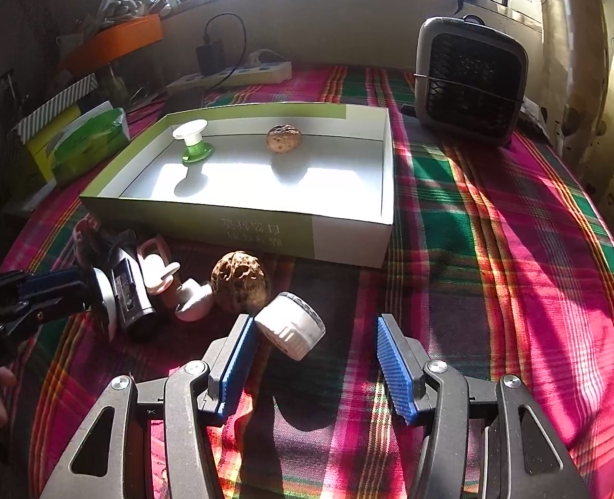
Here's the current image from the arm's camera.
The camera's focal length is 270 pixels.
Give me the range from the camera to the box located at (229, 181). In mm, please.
Roughly 206 mm from the viewpoint.
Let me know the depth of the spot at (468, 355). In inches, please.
4.3 in or so.
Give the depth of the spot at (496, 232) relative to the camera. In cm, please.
The depth is 15.5 cm.
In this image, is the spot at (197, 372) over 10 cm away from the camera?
no
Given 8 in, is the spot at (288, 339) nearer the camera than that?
yes
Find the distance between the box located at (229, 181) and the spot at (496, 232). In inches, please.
Around 8.3 in, point to point.
